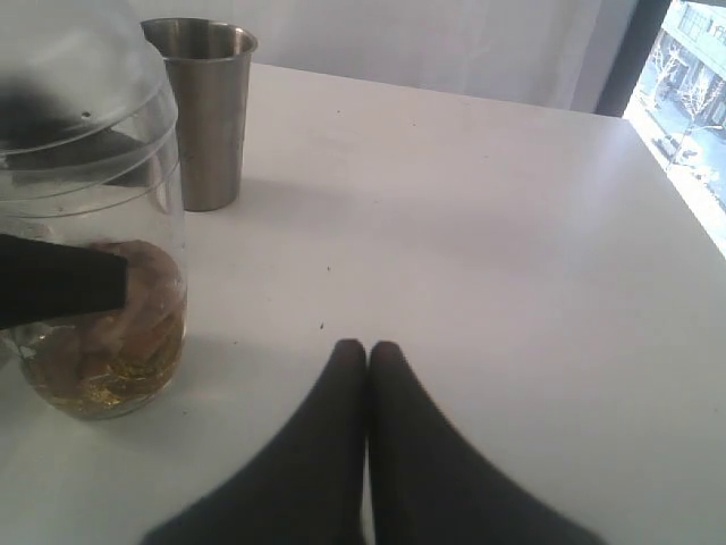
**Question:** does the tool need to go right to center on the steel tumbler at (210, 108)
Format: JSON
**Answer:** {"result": false}

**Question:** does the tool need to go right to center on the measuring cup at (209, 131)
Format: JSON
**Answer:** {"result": false}

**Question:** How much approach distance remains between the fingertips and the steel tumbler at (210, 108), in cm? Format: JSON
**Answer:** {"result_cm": 29.3}

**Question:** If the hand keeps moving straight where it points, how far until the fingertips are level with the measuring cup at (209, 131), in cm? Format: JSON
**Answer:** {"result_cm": 30.1}

